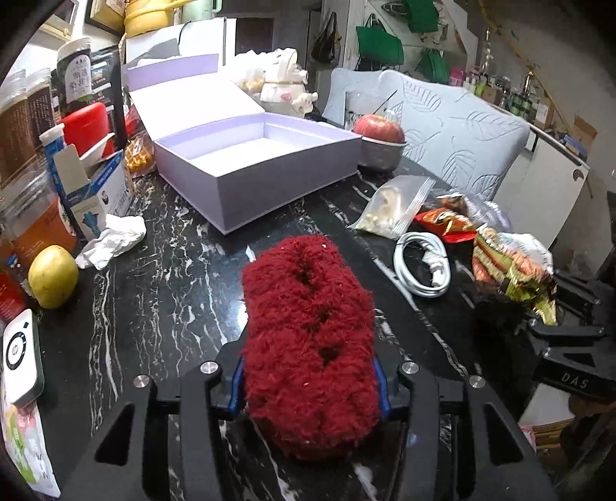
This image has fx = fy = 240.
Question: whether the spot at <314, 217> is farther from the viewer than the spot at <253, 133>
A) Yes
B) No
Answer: B)

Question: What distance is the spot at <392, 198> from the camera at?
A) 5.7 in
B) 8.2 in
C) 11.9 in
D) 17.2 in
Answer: B)

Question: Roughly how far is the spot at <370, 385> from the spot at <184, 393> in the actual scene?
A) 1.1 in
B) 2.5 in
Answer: B)

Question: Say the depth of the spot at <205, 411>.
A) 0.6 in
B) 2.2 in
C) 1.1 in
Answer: B)

